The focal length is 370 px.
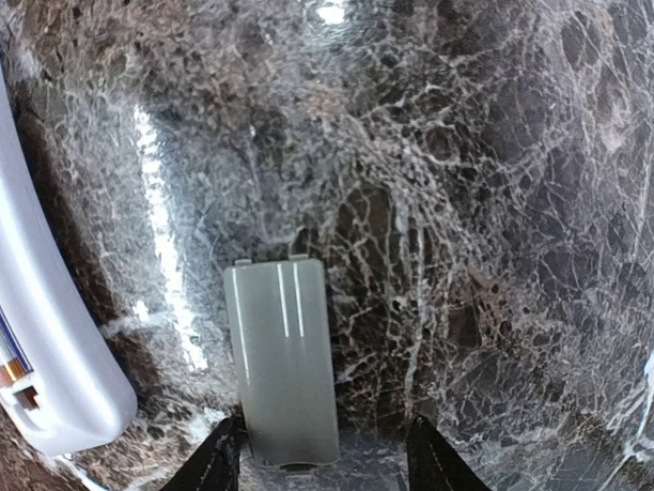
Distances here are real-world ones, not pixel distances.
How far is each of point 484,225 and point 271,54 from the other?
2.59 inches

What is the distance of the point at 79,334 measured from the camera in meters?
0.077

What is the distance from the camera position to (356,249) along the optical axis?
86 millimetres

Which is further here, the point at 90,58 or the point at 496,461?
the point at 496,461

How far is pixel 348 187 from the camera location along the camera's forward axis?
3.27 inches

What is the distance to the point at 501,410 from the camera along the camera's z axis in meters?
0.095

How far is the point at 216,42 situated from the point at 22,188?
0.203ft

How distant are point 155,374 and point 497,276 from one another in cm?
9.7

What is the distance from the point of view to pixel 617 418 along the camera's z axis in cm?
9.8

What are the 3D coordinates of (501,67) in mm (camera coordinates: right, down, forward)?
(44, -45, 78)

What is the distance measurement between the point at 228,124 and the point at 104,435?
87 millimetres

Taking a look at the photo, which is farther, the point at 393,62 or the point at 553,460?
the point at 553,460

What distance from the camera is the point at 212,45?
0.252 feet

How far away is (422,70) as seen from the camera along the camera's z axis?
0.257 ft

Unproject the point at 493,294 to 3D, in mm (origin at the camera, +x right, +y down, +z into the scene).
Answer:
(43, 13, 88)

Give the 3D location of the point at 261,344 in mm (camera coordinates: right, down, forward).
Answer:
(-16, 24, 84)

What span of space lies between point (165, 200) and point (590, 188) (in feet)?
0.371

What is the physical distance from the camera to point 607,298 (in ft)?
0.292

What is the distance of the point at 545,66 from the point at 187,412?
13.8 centimetres

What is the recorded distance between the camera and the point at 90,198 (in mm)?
83
